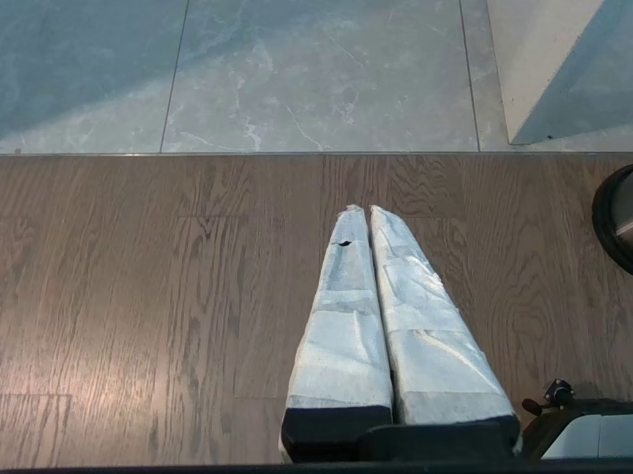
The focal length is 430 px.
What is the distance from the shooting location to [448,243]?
0.733 meters

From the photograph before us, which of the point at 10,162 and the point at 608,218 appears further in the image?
the point at 10,162

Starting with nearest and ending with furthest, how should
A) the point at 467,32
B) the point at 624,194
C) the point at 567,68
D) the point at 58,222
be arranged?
the point at 567,68 → the point at 624,194 → the point at 58,222 → the point at 467,32

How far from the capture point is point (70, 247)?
0.761 meters

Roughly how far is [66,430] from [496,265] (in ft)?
2.387

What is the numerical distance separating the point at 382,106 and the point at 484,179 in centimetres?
24.4

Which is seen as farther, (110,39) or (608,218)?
(110,39)

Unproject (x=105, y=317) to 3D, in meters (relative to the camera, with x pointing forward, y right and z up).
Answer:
(0.711, -0.348, -0.133)

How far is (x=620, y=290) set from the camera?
689mm

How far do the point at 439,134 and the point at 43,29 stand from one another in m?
0.888

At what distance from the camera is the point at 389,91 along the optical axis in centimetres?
85.8

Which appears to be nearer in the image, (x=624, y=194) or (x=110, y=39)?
(x=624, y=194)

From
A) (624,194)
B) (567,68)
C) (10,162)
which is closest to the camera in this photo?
(567,68)

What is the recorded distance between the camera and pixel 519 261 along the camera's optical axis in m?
0.716

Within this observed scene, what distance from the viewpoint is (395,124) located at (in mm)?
828

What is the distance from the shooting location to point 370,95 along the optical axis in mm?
856

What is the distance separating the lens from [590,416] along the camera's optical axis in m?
0.405

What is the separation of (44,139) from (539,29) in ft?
3.000

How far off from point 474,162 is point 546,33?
232mm

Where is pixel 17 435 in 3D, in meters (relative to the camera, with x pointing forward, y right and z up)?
(0.651, -0.452, -0.301)

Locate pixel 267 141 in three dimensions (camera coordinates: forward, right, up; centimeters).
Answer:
(82.7, -9.5, 18.3)

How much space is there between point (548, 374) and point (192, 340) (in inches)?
22.08

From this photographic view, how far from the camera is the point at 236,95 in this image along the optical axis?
0.871 meters
